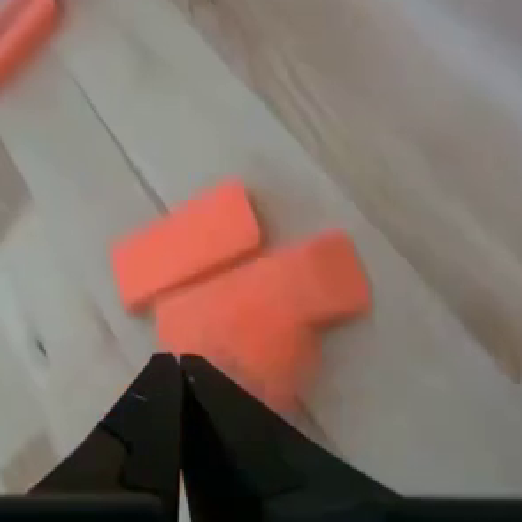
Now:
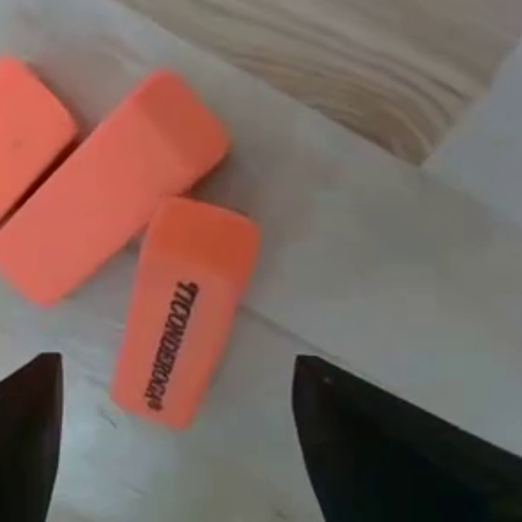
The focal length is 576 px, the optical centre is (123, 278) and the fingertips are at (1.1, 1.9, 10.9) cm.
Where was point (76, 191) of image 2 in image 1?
[238, 287]
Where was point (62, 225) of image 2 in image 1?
[216, 308]
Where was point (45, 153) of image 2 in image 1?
[229, 249]
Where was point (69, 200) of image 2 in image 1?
[229, 291]
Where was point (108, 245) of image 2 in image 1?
[242, 336]
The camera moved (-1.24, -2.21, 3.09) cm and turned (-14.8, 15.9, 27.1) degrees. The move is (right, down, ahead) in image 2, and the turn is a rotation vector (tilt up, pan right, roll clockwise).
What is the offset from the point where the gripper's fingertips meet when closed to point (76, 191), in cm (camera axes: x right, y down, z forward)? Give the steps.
In image 1: (238, 287)
Lens distortion: small
Without the rotation = (238, 287) rotated by (14.8, -15.9, -27.1) degrees = (38, 124)
Disparity in y = 124 - 191 = -67 px
Pixels from centre = 124 - 278 = -154 px
Depth = (focal length * move down - pixels from centre * move ahead) / disparity = (576 * (-2.21) - (-154) * 3.09) / (-67) = (-1272.96 - (-475.86)) / (-67) = -797.1 / (-67) = 11.9 cm
Right of the camera = (x - centre x) * depth / focal length = (76 - 123) * 11.9 / 576 = -1.0 cm
Down from the camera = (y - centre y) * depth / focal length = (191 - 278) * 11.9 / 576 = -1.8 cm
Offset = (right, down, depth) - fingertips = (-1.0, -1.8, 11.9) - (1.1, 1.9, 10.9) = (-2.1, -3.7, 1.0) cm
Between the fingers? no
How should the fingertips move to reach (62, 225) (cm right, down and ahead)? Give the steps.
In image 1: (216, 308)
Lens distortion: small
Without the rotation = (216, 308) rotated by (14.8, -15.9, -27.1) degrees = (28, 153)
Disparity in y = 153 - 225 = -72 px
Pixels from centre = 153 - 278 = -125 px
Depth = (focal length * move down - pixels from centre * move ahead) / disparity = (576 * (-2.21) - (-125) * 3.09) / (-72) = (-1272.96 - (-386.25)) / (-72) = -886.71 / (-72) = 12.3 cm
Right of the camera = (x - centre x) * depth / focal length = (62 - 123) * 12.3 / 576 = -1.3 cm
Down from the camera = (y - centre y) * depth / focal length = (225 - 278) * 12.3 / 576 = -1.1 cm
Offset = (right, down, depth) - fingertips = (-1.3, -1.1, 12.3) - (1.1, 1.9, 10.9) = (-2.4, -3.0, 1.4) cm
Between the fingers? no
